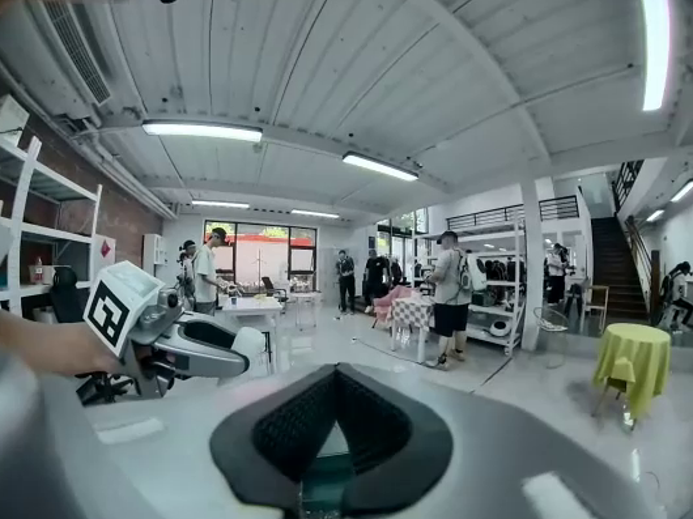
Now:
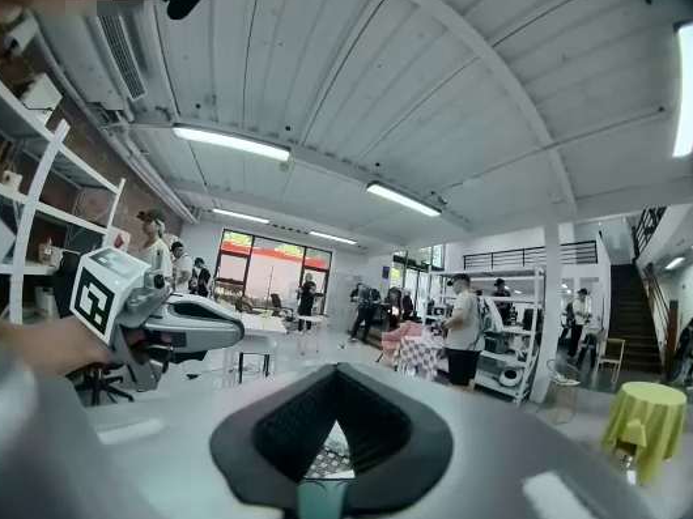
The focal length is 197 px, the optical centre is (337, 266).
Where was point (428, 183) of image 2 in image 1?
[402, 149]
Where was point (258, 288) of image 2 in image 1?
[248, 274]
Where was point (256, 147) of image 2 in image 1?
[228, 131]
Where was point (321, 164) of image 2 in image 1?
[294, 140]
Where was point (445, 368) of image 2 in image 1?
[434, 324]
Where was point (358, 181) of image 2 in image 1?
[333, 153]
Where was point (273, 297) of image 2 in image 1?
[265, 280]
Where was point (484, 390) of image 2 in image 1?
[475, 341]
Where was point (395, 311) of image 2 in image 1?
[385, 279]
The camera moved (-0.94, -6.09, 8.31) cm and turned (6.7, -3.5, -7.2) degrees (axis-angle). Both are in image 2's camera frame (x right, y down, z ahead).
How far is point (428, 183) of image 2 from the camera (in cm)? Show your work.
Same point in image 1: (402, 149)
Lens distortion: too large to triangulate
Depth ≈ 248.7 cm
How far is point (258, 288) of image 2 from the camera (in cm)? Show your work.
Same point in image 1: (248, 274)
Lens distortion: small
Corrected for the turn = (248, 274) rotated by (-6.7, 3.5, 7.2) degrees = (260, 286)
Parallax in x = 260 − 258 = 2 px, too small to triangulate
Depth ≈ 474.7 cm
